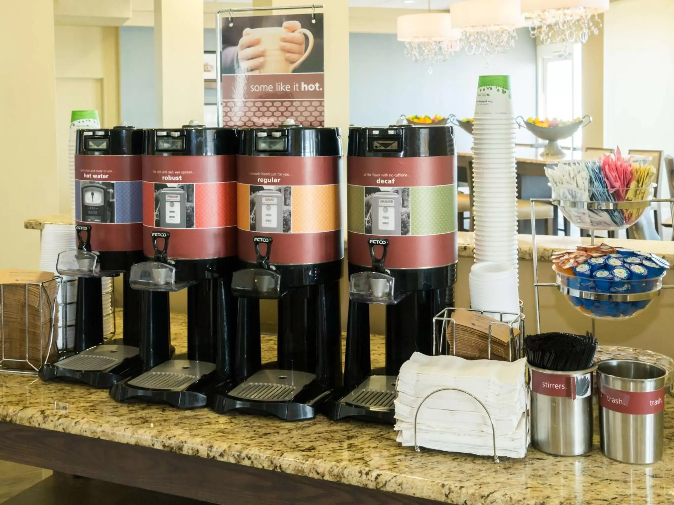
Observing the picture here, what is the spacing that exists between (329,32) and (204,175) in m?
0.67

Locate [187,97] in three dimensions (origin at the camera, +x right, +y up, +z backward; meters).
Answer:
(-0.62, 0.64, -3.13)

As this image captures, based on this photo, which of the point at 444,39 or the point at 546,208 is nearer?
the point at 546,208

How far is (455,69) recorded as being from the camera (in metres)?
12.0

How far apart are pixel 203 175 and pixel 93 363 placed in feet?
1.59

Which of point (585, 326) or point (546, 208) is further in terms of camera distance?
point (546, 208)

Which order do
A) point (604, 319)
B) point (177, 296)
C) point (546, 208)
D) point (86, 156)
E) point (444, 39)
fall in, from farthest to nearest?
point (444, 39) → point (546, 208) → point (177, 296) → point (86, 156) → point (604, 319)

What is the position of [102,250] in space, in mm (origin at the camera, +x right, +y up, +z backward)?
(-481, 4, -1550)

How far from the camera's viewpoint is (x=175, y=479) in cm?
126

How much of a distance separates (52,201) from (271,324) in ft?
6.89

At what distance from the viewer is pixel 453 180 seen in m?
1.36

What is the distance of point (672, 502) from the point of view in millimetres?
1002

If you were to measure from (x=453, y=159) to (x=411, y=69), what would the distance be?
1083 cm

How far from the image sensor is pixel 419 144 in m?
1.30

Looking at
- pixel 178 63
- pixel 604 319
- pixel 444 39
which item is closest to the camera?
pixel 604 319

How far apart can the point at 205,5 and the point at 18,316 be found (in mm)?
9354

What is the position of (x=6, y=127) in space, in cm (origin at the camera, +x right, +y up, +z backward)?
(-156, 59, -358)

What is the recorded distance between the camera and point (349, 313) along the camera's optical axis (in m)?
1.40

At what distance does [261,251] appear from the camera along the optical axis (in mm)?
1360

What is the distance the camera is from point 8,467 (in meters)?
2.93

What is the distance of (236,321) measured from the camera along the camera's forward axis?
1482mm

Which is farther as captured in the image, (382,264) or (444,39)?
(444,39)

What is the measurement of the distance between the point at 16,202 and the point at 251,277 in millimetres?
2743
